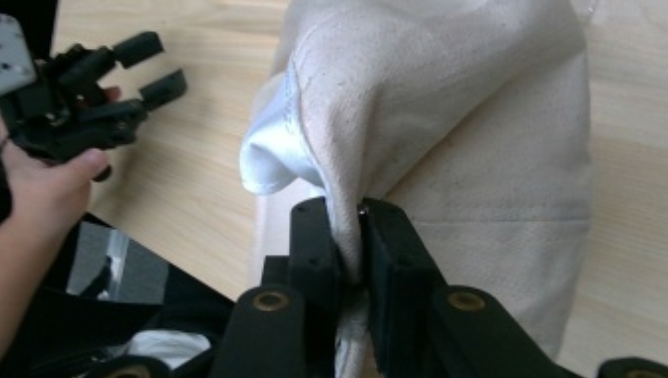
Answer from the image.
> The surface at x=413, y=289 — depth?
0.078 m
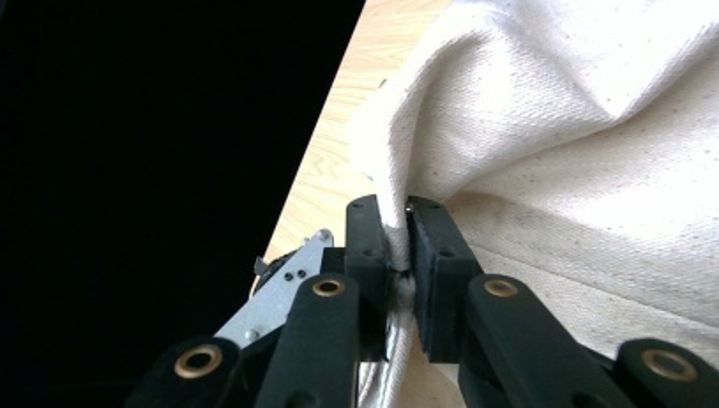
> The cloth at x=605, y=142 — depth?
0.168 m
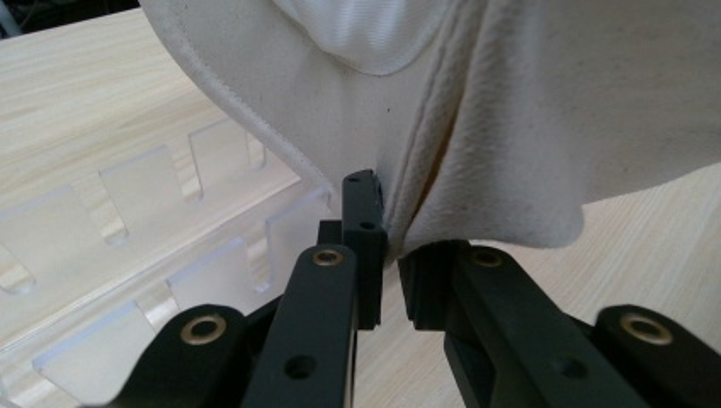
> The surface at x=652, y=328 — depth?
0.060 m
